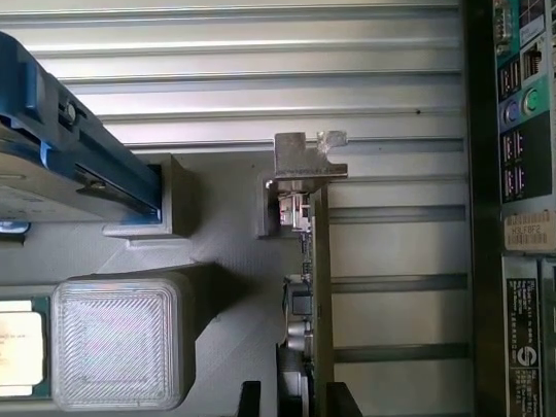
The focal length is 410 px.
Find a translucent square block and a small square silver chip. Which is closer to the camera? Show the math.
Translucent square block: at (120, 342), depth ≈ 8.3 cm
Small square silver chip: at (1, 342), depth ≈ 20.6 cm
Compare the depths: 8.3 < 20.6
Closer: translucent square block
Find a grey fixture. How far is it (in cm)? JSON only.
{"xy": [223, 245], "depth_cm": 22.5}
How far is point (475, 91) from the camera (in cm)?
21.6
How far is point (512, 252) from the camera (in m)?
0.206
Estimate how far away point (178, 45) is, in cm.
23.7
